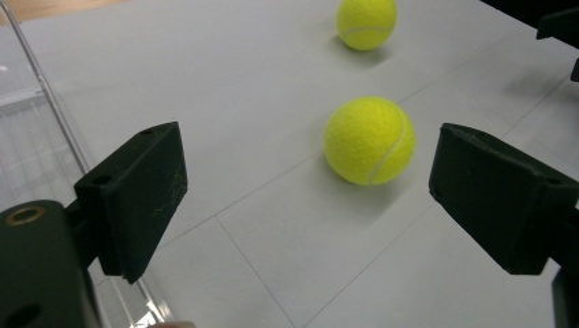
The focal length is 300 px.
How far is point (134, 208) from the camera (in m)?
0.07
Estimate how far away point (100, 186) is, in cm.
6.3
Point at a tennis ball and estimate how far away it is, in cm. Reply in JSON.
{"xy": [370, 140], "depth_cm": 19.4}
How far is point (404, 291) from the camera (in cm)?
19.5
